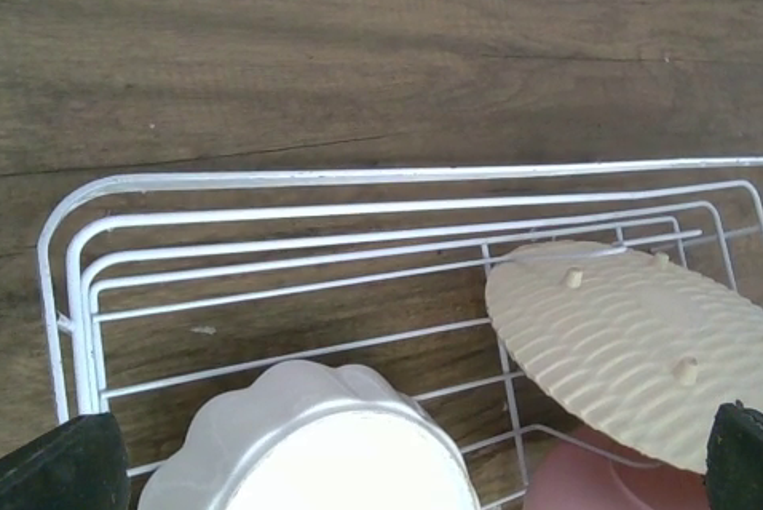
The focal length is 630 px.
Question: tool tip to the rack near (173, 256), distance please
Measure in mm.
Answer: Approx. 207 millimeters.

